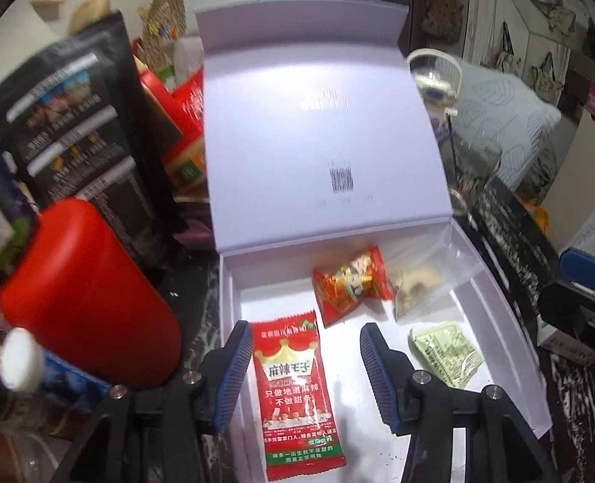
How far is the point at <193, 136> from me, looking through this camera? No need to be exact. Tell me briefly.

Roughly 20 cm.

The green packet at <446, 351> is how far from the camera? No need to be exact. Answer in a sentence.

The green packet at <446, 351> sits about 18 cm away.

From where this photo was taken, how far away is the point at <369, 53>? No need to be exact. Tell me briefly.

Roughly 22 cm from the viewpoint.

